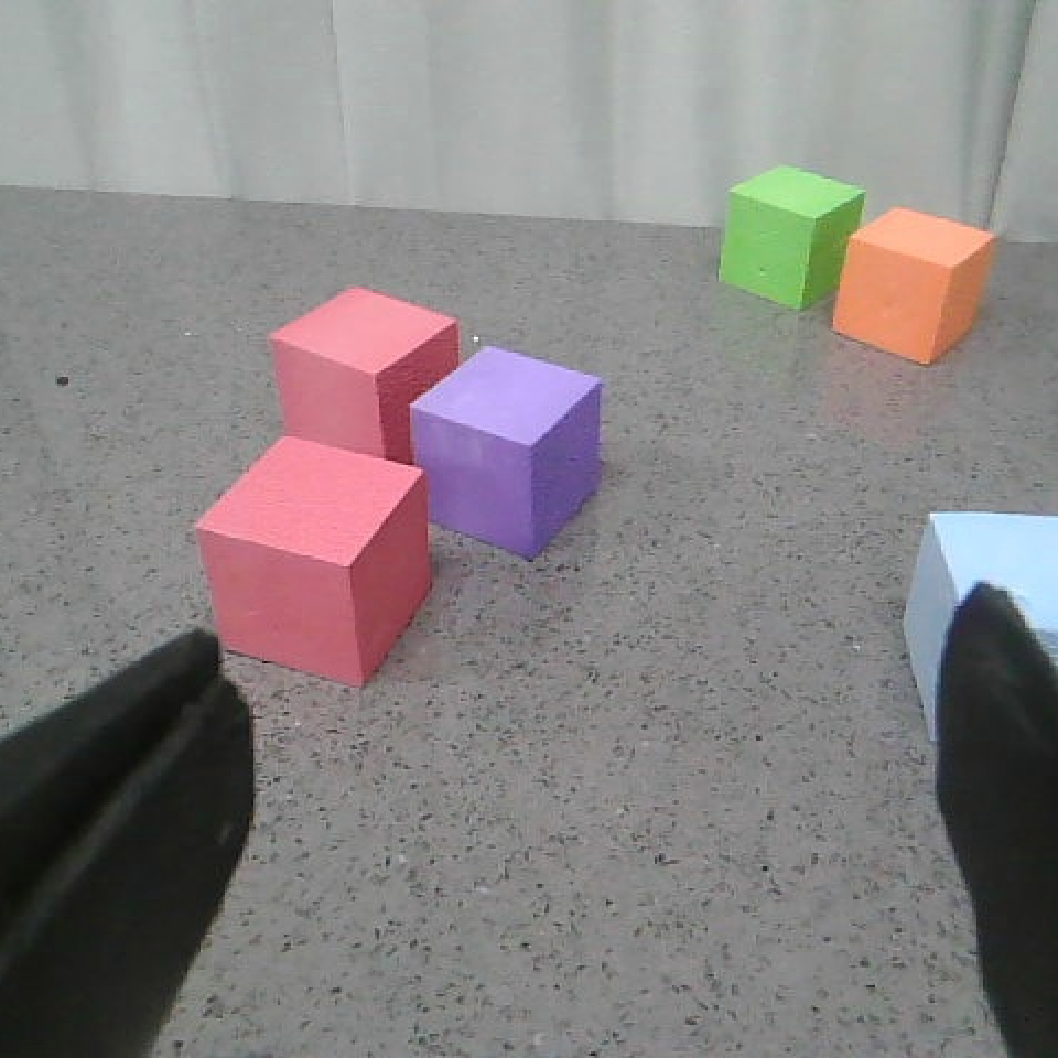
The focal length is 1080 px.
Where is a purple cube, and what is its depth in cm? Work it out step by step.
Pixel: (510, 428)
Opposite edges: (477, 537), (530, 358)
Size in the image = sqrt((530 - 477)**2 + (537 - 358)**2) = 187 px
True size ~ 8.2 cm
Distance = focal length * true size / size in the image = 1080 * 8.2 / 187 = 47.4 cm
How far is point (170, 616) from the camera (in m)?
0.427
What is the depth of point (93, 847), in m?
0.075
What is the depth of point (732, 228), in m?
0.661
